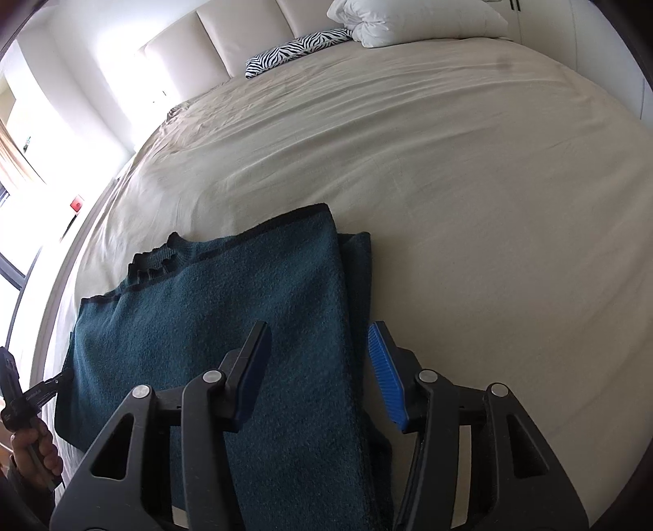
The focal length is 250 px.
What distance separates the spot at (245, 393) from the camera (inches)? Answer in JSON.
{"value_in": 2.9}
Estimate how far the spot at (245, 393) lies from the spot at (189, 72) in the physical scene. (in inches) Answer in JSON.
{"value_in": 70.3}
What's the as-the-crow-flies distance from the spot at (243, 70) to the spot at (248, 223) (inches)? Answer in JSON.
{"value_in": 56.3}
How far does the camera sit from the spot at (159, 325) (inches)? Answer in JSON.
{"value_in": 8.2}
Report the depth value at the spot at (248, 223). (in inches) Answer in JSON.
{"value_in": 10.4}
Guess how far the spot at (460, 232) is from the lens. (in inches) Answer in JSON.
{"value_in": 6.8}
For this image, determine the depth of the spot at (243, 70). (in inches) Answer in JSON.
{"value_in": 43.6}
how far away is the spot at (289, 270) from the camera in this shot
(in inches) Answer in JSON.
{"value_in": 7.6}
